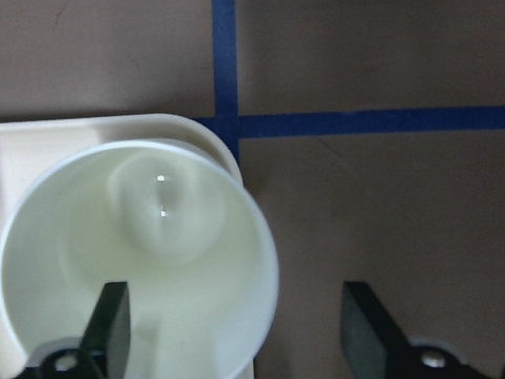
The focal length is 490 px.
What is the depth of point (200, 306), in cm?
17.7
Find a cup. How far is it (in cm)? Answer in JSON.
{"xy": [149, 214], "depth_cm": 21.4}
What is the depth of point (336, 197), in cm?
21.4
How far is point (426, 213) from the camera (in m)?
0.21
